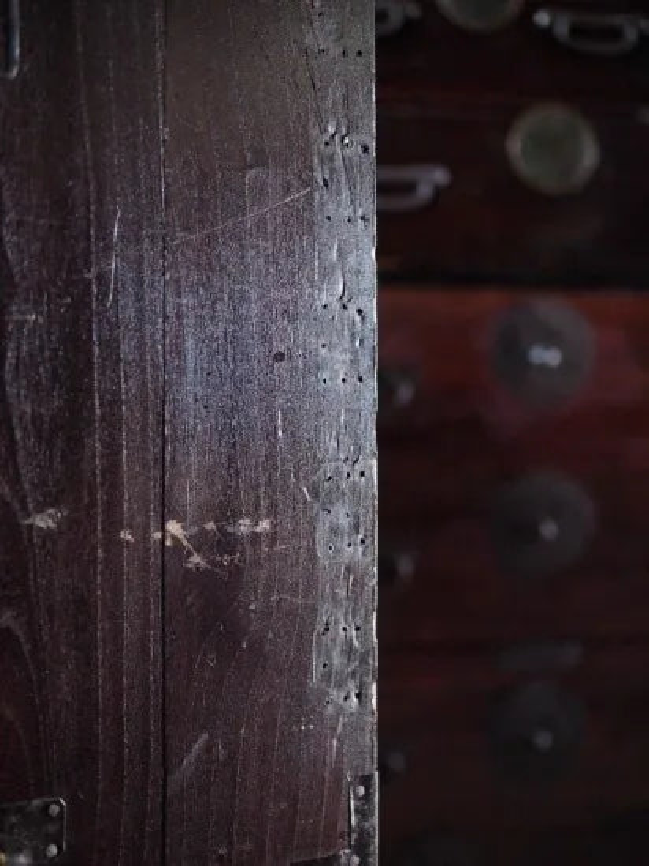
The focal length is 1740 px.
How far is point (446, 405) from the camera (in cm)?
110.8
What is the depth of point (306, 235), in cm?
75.2
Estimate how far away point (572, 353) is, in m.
1.120
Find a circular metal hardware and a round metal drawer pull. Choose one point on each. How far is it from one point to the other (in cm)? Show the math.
Circular metal hardware: at (542, 525), depth: about 111.7 cm
Round metal drawer pull: at (544, 353), depth: about 112.0 cm
Gap in the image plane: about 11.0 cm
Depth gap = 112.0 - 111.7 = 0.3 cm
Straight-line distance = sqrt(gap in the image plane^2 + depth gap^2) = sqrt(11.0^2 + 0.3^2) = 11.0 cm
